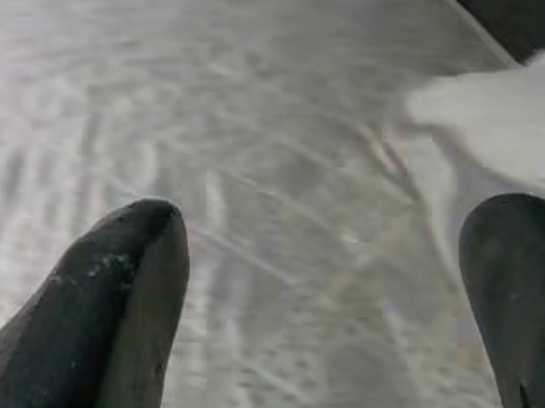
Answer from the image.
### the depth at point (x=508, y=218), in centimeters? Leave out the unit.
9.5

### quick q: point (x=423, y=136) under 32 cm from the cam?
nope

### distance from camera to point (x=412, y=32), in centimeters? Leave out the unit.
104.6

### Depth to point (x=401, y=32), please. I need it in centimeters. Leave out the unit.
104.2

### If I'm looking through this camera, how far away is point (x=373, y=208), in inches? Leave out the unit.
26.7

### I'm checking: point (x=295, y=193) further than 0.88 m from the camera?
nope

